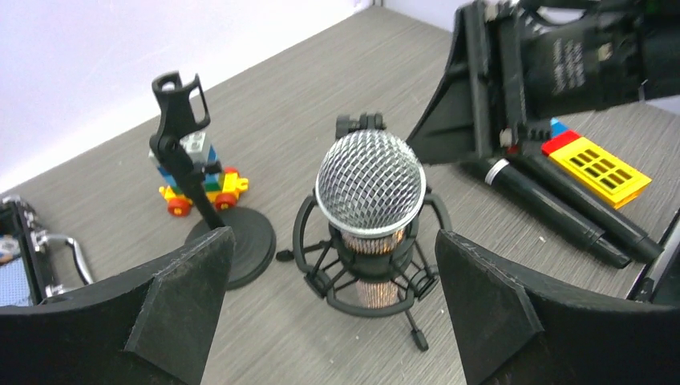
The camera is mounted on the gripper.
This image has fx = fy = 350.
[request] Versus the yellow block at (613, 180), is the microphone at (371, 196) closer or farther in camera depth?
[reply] closer
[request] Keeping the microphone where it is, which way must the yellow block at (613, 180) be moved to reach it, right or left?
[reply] left
